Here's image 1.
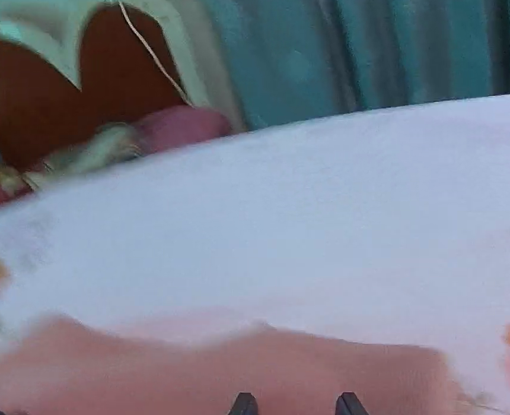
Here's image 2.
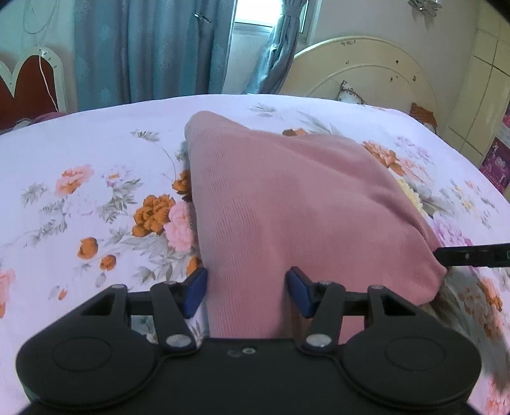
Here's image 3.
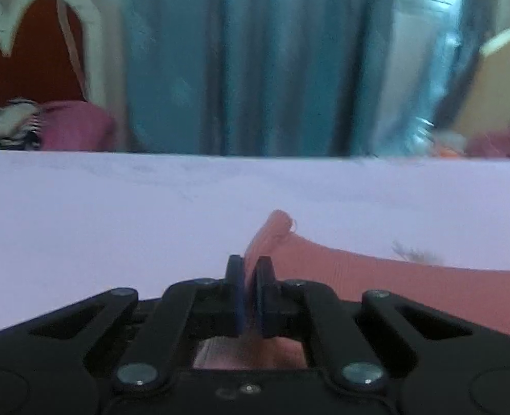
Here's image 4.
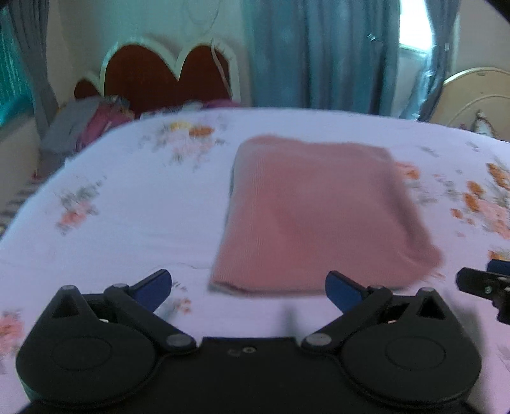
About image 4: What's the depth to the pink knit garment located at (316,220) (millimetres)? 261
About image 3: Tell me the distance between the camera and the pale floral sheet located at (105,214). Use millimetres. 345
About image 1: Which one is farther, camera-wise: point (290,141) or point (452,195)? point (290,141)
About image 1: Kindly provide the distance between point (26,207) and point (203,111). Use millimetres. 876
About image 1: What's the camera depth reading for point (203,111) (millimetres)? 1298
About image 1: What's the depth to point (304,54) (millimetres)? 1128
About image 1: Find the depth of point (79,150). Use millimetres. 1324
